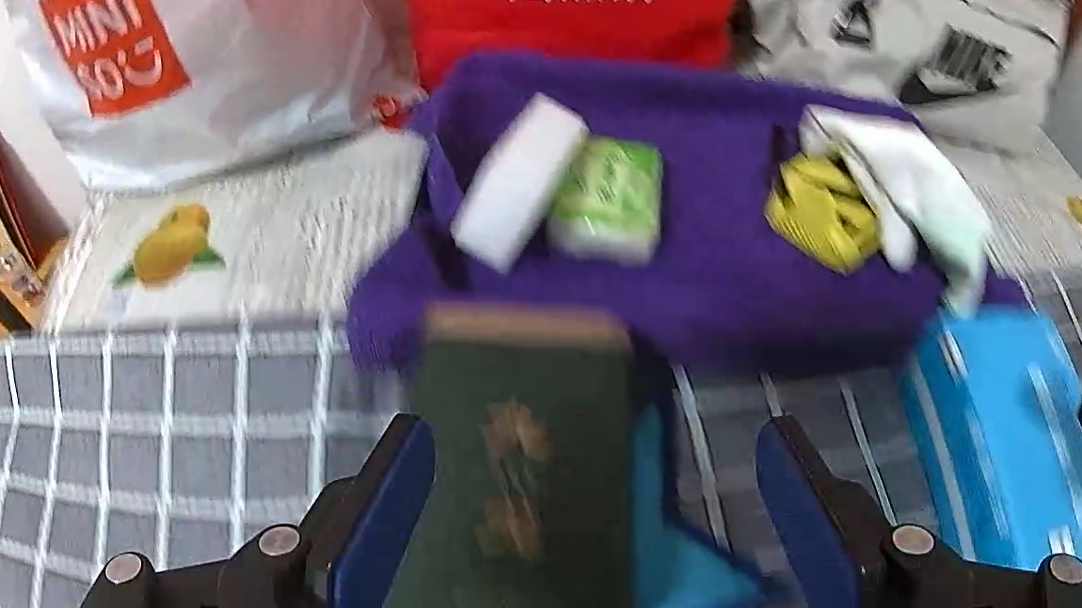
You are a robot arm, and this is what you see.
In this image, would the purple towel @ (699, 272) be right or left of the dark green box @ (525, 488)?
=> right
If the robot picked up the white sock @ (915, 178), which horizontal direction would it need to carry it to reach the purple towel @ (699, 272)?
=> left
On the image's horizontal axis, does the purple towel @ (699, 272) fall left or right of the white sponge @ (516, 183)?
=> right
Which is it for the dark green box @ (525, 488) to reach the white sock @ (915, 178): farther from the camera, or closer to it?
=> farther
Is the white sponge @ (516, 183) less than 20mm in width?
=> no
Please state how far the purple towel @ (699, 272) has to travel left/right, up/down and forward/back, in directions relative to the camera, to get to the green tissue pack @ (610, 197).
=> 48mm left; 39mm up; 5mm back
